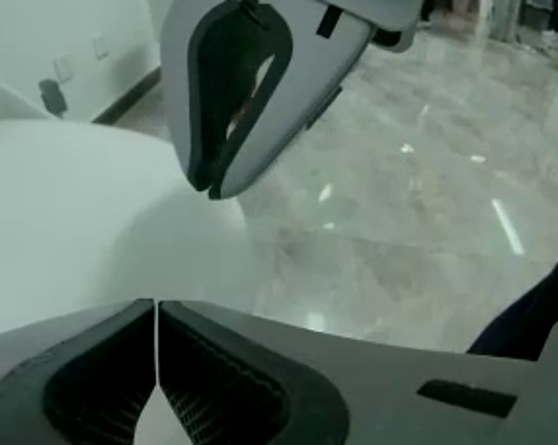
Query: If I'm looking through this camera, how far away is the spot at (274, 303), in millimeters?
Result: Approx. 672 mm
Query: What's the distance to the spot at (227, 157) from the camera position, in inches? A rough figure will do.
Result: Approx. 5 in
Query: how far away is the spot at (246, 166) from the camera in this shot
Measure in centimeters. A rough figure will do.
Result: Approx. 14 cm
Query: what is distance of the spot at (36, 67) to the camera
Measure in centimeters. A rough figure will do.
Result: Approx. 62 cm
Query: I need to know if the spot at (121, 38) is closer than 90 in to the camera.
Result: Yes
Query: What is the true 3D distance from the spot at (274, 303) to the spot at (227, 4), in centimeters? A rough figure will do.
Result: Approx. 62 cm
